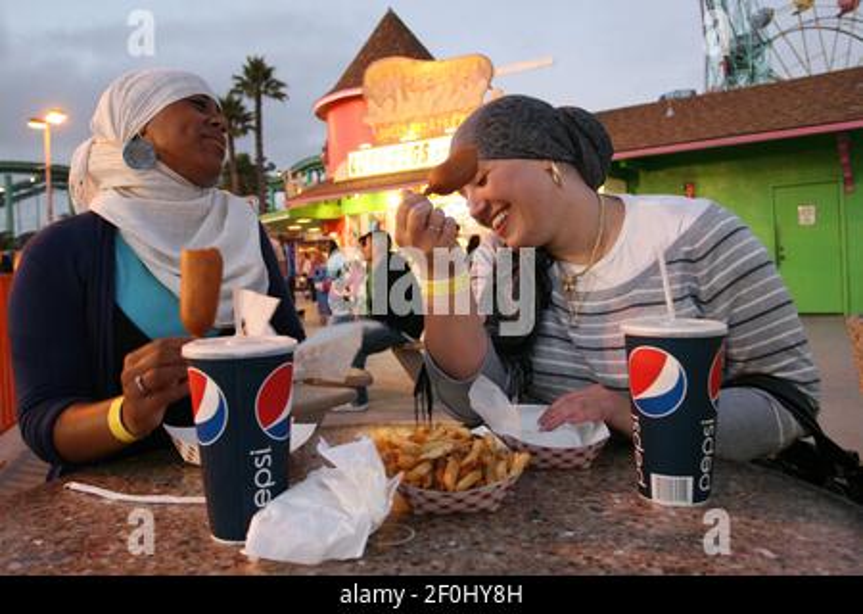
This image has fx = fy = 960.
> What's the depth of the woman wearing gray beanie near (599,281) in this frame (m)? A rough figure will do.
1.29 m
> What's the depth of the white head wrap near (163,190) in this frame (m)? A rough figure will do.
1.41 m
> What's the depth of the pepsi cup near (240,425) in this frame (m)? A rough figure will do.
0.87 m
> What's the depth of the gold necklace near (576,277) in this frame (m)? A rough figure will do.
1.32 m
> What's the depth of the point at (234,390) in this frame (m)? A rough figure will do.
0.86 m
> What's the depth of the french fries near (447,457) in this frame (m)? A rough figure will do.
0.99 m
